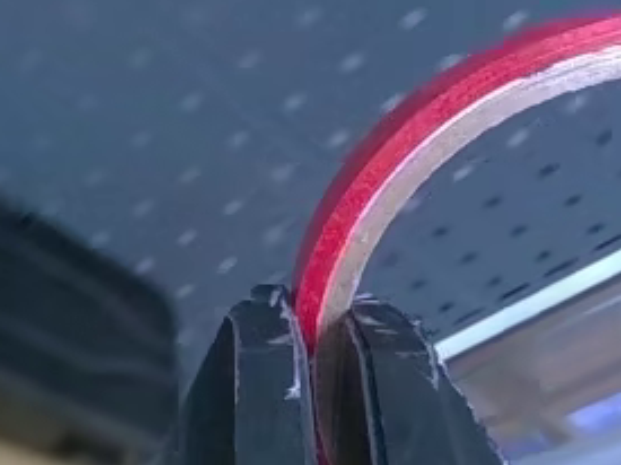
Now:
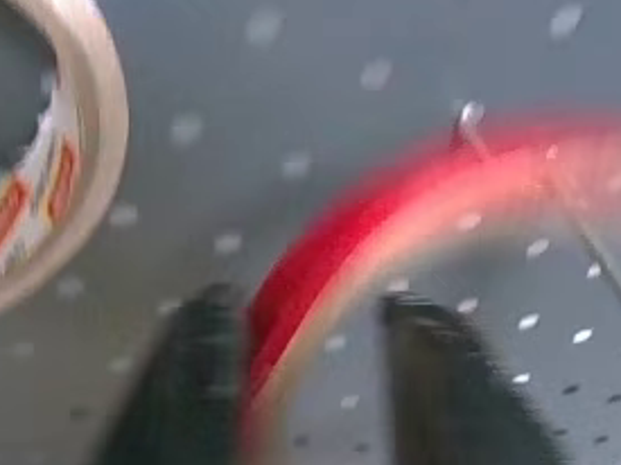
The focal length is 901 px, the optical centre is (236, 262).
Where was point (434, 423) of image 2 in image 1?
on the gripper
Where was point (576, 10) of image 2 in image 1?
out of view
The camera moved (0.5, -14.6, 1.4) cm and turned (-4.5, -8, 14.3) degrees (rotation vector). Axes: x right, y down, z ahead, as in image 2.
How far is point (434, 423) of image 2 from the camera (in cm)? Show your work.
Match in image 1: it moves with the camera, so can't triangulate
Estimated depth ≈ 10.5 cm
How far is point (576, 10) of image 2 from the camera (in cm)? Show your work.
Match in image 1: out of view, so can't triangulate
Estimated depth ≈ 17.1 cm
